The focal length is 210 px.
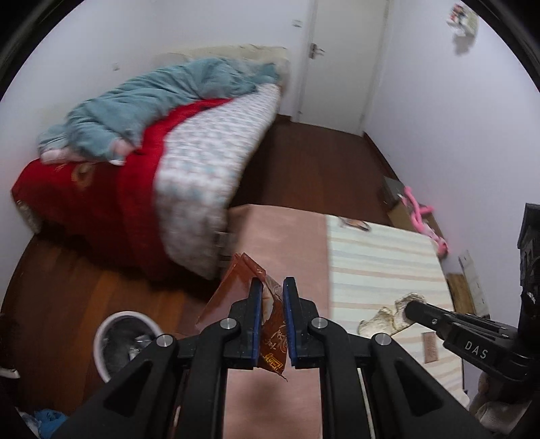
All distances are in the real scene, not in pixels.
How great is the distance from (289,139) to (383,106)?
117.3cm

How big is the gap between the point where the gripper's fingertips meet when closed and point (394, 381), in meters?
0.097

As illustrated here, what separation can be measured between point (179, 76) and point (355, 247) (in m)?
1.345

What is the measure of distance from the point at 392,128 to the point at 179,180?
6.656ft

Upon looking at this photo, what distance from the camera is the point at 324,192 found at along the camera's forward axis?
1387mm

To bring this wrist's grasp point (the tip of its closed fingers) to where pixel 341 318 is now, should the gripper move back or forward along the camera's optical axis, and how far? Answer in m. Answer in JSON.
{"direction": "forward", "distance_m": 0.226}

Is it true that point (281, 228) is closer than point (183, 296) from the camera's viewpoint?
Yes

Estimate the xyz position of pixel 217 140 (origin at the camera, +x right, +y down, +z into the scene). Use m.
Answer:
(-0.201, -0.324, 0.696)

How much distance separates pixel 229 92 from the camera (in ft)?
3.896

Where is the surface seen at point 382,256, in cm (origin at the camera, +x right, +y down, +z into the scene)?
(28.2, 7.1, 47.1)

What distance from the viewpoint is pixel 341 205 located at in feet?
4.307

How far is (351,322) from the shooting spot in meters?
0.354

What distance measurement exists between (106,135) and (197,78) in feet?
2.938

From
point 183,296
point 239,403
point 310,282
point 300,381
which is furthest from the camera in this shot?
point 183,296

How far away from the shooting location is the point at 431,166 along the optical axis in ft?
3.635

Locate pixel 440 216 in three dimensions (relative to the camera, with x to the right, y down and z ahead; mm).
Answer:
(1083, -79, 1006)

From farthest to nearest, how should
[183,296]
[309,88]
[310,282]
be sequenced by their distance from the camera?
1. [309,88]
2. [183,296]
3. [310,282]

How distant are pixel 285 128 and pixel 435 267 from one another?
2.128 metres

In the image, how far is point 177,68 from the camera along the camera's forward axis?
0.922m

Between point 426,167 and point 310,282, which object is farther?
point 426,167

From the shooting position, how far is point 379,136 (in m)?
1.927

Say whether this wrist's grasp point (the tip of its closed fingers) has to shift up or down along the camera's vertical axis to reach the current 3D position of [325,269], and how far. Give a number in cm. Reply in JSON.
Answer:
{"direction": "down", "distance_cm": 5.4}

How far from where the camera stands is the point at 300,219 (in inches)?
20.70

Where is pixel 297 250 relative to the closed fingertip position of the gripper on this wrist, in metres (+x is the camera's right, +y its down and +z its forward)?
(0.057, 0.012, 0.329)

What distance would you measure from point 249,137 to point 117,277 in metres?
0.889

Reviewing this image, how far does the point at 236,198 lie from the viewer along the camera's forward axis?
4.074 ft

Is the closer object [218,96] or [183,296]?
[183,296]
